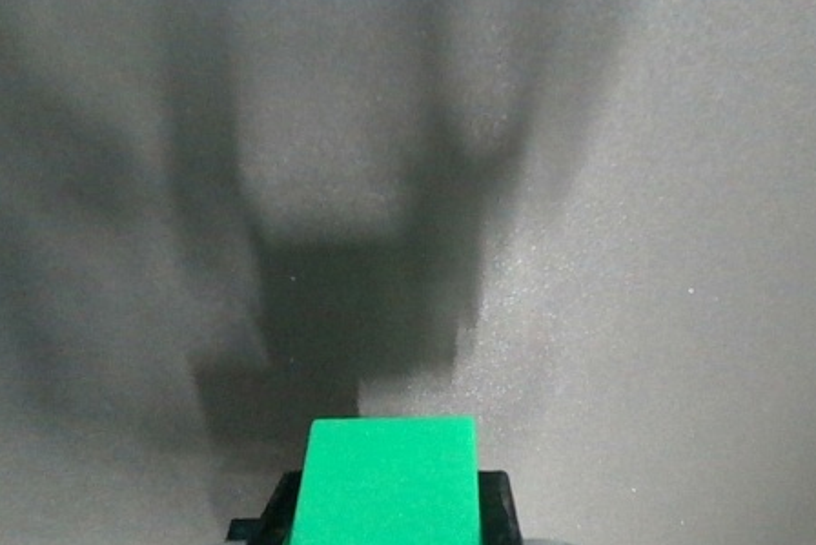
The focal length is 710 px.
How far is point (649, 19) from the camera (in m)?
0.133
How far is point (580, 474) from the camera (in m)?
0.206
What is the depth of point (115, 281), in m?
0.161
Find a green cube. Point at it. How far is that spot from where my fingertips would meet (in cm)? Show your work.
Where the fingertips would meet: pixel (396, 542), depth ≈ 16.4 cm
Green cube: pixel (387, 534), depth ≈ 12.8 cm
Forward = object depth − fingertip depth = 12.8 − 16.4 = -3.6 cm
Right of the fingertips ≈ 0.1 cm
Down from the fingertips ≈ -1.5 cm
Distance = √(forward² + right² + down²) = √((-3.6)² + 0.1² + (-1.5)²) = 3.9 cm
